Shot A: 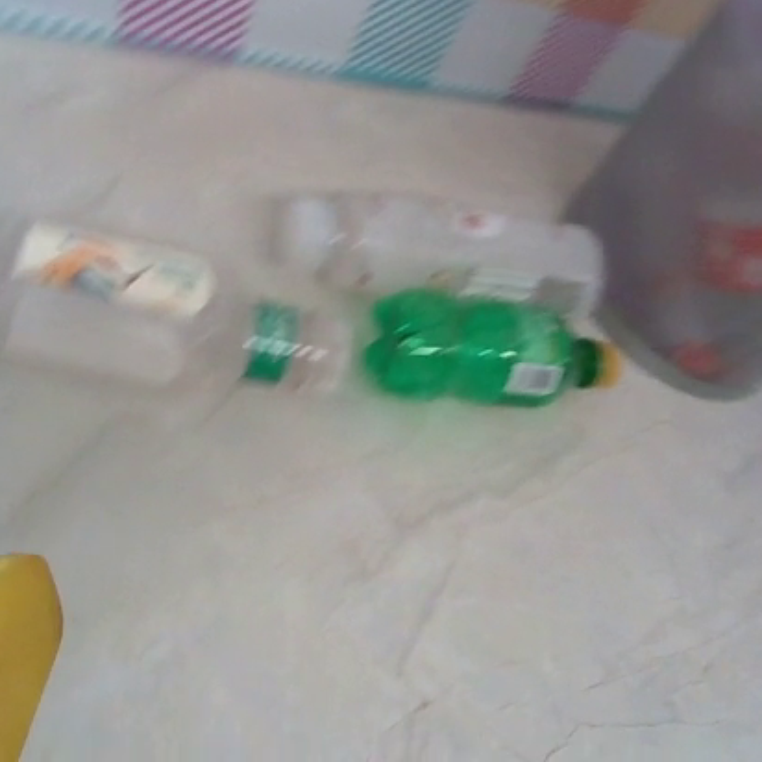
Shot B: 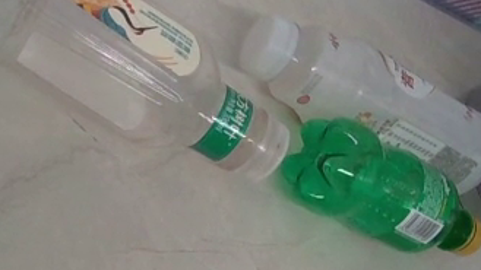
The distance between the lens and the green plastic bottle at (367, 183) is 342 millimetres.
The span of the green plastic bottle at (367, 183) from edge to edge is 55 millimetres.
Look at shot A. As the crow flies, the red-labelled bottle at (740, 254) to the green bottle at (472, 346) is 177 millimetres.
